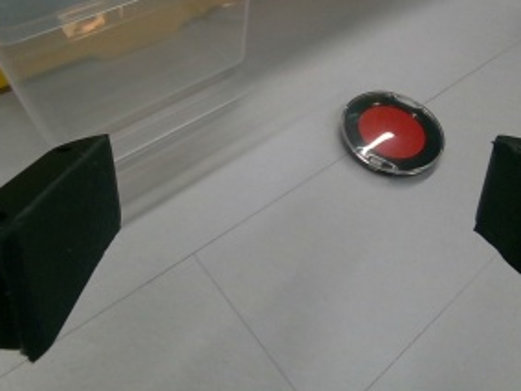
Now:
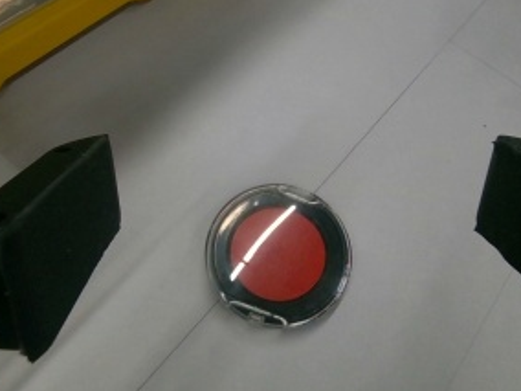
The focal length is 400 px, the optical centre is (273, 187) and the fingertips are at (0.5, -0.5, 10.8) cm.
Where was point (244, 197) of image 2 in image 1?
[369, 97]
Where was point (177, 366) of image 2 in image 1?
[315, 184]
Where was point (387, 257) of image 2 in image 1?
[470, 154]
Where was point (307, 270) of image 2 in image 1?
[412, 144]
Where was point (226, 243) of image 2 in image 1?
[355, 121]
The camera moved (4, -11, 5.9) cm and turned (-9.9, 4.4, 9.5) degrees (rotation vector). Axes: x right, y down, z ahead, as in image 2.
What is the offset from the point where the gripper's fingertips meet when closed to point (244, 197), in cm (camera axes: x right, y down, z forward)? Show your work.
Same point in image 1: (369, 97)
Lens distortion: small
With the camera's turn undone = (369, 97) rotated by (9.9, -4.4, -9.5) degrees = (319, 10)
Parallax in y = 10 - 197 = -187 px
Pixels from centre = 10 - 187 = -177 px
Depth = (focal length · move down - pixels from centre · move ahead) / parallax = (400 · (-11) - (-177) · 5.9) / (-187) = (-4400 - (-1044.3)) / (-187) = -3355.7 / (-187) = 17.9 cm
Right of the camera = (x - centre x) · depth / focal length = (244 - 273) · 17.9 / 400 = -1.3 cm
Down from the camera = (y - centre y) · depth / focal length = (197 - 187) · 17.9 / 400 = 0.4 cm
Offset = (right, down, depth) - fingertips = (-1.3, 0.4, 17.9) - (0.5, -0.5, 10.8) = (-1.8, 0.9, 7.1) cm
Between the fingers? no
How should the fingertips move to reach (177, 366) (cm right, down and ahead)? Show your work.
Same point in image 1: (315, 184)
Lens distortion: small
With the camera's turn undone = (315, 184) rotated by (9.9, -4.4, -9.5) degrees = (278, 110)
Parallax in y = 110 - 366 = -256 px
Pixels from centre = 110 - 187 = -77 px
Depth = (focal length · move down - pixels from centre · move ahead) / parallax = (400 · (-11) - (-77) · 5.9) / (-256) = (-4400 - (-454.3)) / (-256) = -3945.7 / (-256) = 15.4 cm
Right of the camera = (x - centre x) · depth / focal length = (177 - 273) · 15.4 / 400 = -3.7 cm
Down from the camera = (y - centre y) · depth / focal length = (366 - 187) · 15.4 / 400 = 6.9 cm
Offset = (right, down, depth) - fingertips = (-3.7, 6.9, 15.4) - (0.5, -0.5, 10.8) = (-4.2, 7.4, 4.6) cm
Between the fingers? no
